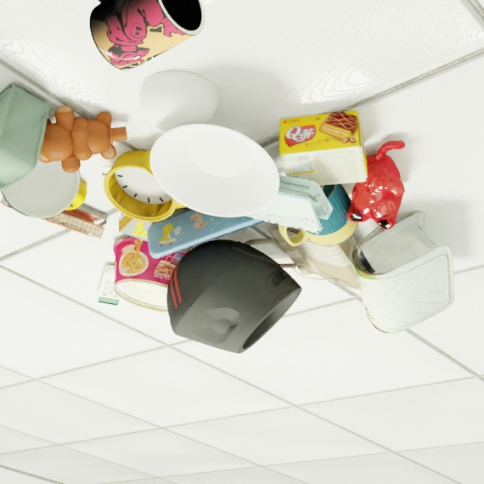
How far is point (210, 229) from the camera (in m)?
1.16
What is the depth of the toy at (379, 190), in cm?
109.8
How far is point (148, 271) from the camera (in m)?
1.35
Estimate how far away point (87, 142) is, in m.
1.05
